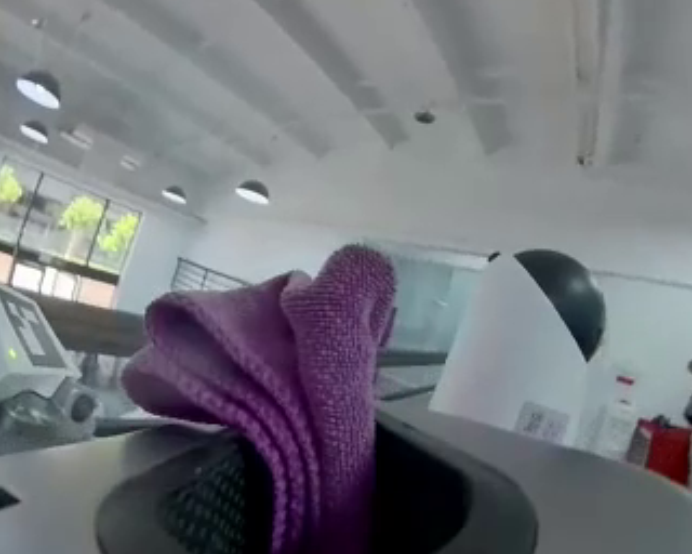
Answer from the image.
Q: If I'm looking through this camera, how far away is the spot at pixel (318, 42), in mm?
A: ~3058 mm
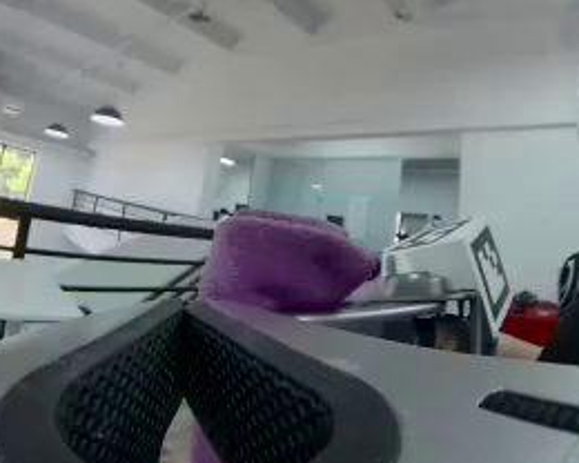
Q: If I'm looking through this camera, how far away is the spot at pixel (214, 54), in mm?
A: ~5146 mm
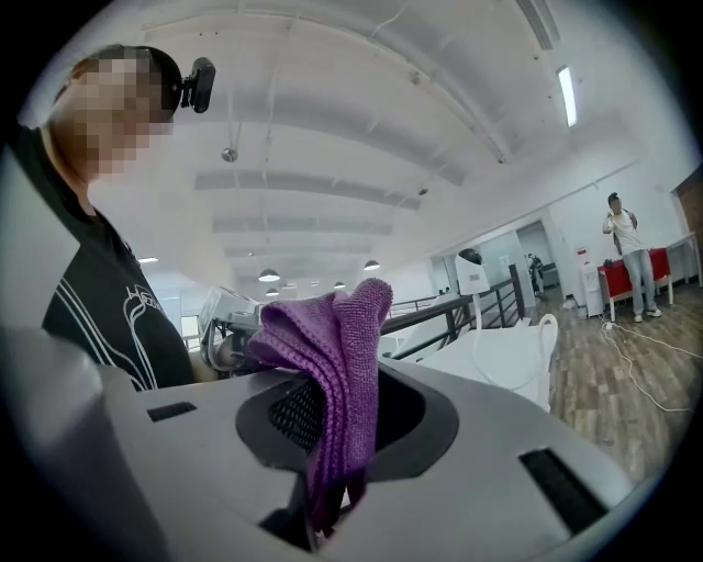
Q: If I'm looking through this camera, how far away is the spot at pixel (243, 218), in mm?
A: ~3405 mm
